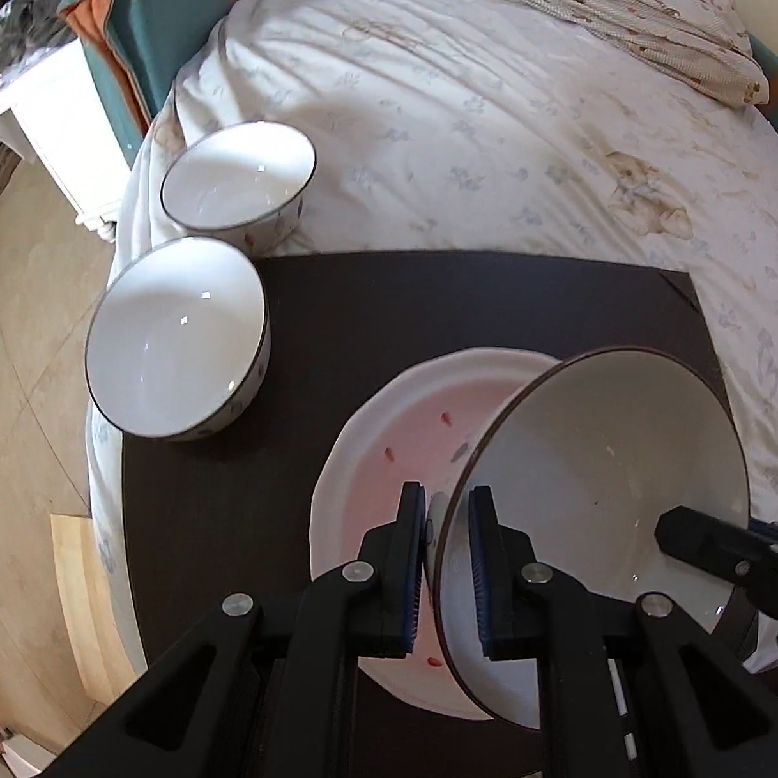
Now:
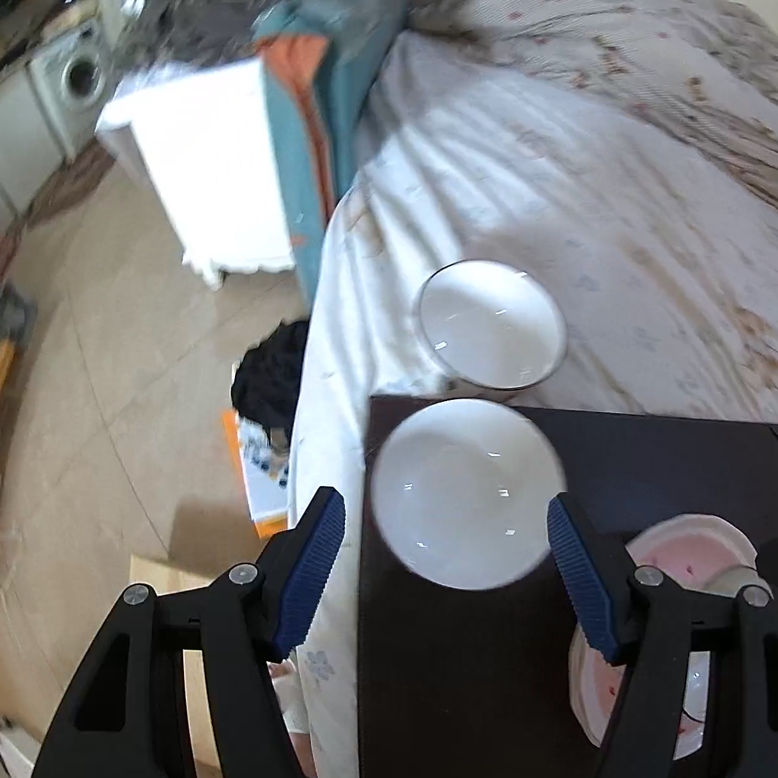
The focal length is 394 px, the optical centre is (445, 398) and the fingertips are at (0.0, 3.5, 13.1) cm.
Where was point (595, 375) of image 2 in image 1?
[387, 216]
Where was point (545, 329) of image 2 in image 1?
[299, 170]
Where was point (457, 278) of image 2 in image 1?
[214, 146]
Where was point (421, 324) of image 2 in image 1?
[166, 193]
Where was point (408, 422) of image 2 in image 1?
[122, 283]
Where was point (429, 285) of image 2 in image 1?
[183, 158]
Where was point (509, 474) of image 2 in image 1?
[222, 307]
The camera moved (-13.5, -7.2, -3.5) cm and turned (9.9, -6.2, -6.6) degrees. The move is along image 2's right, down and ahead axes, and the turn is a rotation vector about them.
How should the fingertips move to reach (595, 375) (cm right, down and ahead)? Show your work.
Match in image 1: (387, 216)
Lens distortion: too large to triangulate
Depth: about 33.2 cm
Right of the camera: about 13.4 cm
Down from the camera: about -2.0 cm
Offset = (right, down, depth) - fingertips = (13.4, -2.0, 33.2) - (0.0, 3.5, 13.1) = (13.4, -5.5, 20.1) cm
Between the fingers? no
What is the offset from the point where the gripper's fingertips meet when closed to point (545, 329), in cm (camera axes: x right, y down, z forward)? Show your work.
Match in image 1: (299, 170)
Lens distortion: too large to triangulate
Depth: about 29.3 cm
Right of the camera: about 7.7 cm
Down from the camera: about -5.2 cm
Offset = (right, down, depth) - fingertips = (7.7, -5.2, 29.3) - (0.0, 3.5, 13.1) = (7.7, -8.7, 16.2) cm
Between the fingers? no
